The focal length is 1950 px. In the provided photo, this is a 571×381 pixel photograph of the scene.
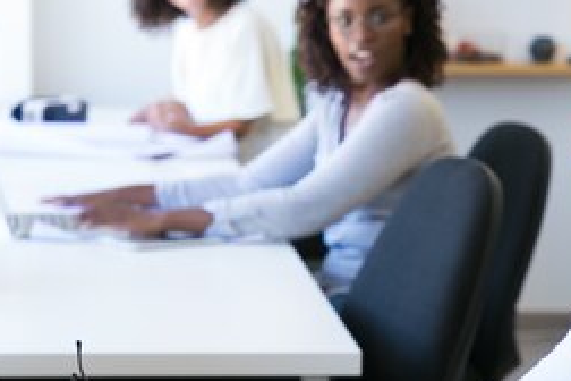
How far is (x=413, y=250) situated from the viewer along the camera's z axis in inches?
111

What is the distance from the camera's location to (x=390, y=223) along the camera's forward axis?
2.93 meters

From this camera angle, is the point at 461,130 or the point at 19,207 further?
the point at 461,130

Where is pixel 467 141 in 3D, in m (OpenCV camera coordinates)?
(0.57, -0.15, 6.04)

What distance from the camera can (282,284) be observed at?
2998 mm

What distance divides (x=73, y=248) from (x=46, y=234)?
0.12m

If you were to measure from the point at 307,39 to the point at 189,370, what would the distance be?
4.62ft

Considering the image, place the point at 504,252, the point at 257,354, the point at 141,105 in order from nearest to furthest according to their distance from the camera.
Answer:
the point at 257,354 < the point at 504,252 < the point at 141,105

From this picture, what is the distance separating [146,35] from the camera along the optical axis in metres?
5.85

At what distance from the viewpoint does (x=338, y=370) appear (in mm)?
2466

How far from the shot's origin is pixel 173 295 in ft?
9.41

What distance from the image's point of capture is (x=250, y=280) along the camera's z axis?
303 centimetres

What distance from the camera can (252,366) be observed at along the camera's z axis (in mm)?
2467

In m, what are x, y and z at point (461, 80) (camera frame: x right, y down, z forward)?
(0.54, -0.34, 6.00)

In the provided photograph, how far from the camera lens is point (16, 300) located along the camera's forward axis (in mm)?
2783

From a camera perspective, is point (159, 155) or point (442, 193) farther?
point (159, 155)

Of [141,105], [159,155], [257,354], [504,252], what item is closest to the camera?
[257,354]

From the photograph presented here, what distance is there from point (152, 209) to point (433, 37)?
2.04ft

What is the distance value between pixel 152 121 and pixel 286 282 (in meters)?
2.01

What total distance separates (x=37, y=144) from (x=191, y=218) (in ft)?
4.00

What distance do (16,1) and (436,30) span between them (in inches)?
88.5

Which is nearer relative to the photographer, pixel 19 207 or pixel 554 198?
pixel 19 207

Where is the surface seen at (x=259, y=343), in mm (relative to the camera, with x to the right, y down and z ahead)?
(-34, 198, 2526)
